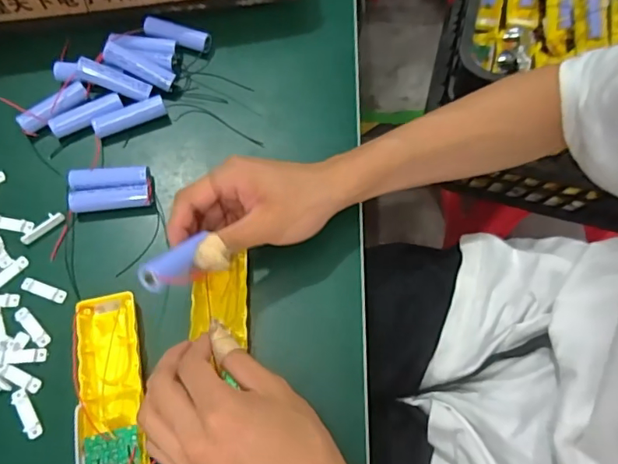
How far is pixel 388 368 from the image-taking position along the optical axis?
0.43 metres

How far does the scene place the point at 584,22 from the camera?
0.69 meters

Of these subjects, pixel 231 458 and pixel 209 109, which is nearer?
pixel 231 458

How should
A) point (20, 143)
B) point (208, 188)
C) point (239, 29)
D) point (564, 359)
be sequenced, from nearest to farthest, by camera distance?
1. point (208, 188)
2. point (564, 359)
3. point (20, 143)
4. point (239, 29)

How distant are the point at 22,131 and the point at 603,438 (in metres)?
0.53

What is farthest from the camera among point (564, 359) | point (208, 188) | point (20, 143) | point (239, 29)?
point (239, 29)

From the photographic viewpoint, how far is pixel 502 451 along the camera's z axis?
0.41 meters

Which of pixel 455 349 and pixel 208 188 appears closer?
pixel 208 188

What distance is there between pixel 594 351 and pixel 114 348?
37.0cm

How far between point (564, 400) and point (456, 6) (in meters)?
0.58

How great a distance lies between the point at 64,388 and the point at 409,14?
1432 millimetres

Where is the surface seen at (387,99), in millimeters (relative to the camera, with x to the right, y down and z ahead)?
(213, -361, 1348)

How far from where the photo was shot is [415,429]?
44.7 centimetres

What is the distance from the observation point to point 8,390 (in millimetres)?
363

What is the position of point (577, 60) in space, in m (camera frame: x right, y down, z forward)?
(0.227, -0.145, 0.419)

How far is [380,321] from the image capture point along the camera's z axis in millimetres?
434

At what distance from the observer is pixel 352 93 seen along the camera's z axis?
0.49 meters

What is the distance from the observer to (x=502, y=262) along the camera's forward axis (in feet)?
1.53

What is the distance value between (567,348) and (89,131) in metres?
0.45

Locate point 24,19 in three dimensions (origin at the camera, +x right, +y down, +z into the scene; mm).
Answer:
(-272, -203, 474)

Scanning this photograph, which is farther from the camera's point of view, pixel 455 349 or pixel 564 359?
pixel 455 349

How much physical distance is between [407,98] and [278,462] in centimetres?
120.9

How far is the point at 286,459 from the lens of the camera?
0.28 m
